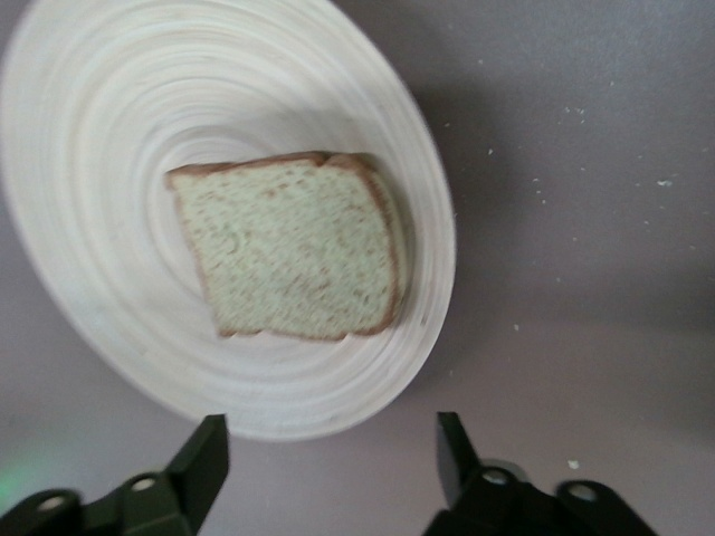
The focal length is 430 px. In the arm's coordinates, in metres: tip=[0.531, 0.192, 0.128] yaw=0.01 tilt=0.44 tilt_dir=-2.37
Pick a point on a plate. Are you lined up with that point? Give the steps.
Plate: at (125, 92)
Going straight down, the gripper lands at: (390, 314)
Gap right in the picture ~ -0.168 m
Gap up in the picture ~ 0.116 m
Picture right, in the arm's axes = (cos(yaw), sin(yaw)) = (cos(0.01), sin(0.01)) = (1.000, 0.010)
Picture up, in the arm's axes = (-sin(yaw), cos(yaw)) = (-0.010, 1.000)
Move = gap right * picture right + gap up * picture up = -0.168 * (1.000, 0.010) + 0.116 * (-0.010, 1.000) = (-0.169, 0.114) m
Target = tip + move = (0.531, 0.192) + (-0.169, 0.114) = (0.362, 0.306) m
Distance to move = sqrt((-0.169)**2 + 0.114**2) = 0.204 m
Lined up (within 0.02 m)? 0.204 >= 0.02, so no
